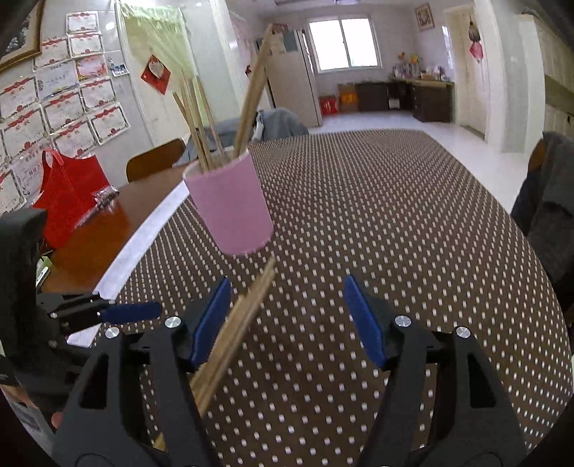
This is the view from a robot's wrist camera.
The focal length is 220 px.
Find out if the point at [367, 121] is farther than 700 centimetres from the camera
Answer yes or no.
no
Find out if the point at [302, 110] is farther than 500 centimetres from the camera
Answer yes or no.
no
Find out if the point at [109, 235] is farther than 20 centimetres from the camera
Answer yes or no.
yes
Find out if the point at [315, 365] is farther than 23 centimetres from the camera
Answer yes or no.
no
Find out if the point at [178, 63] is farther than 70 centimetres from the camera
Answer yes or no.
yes
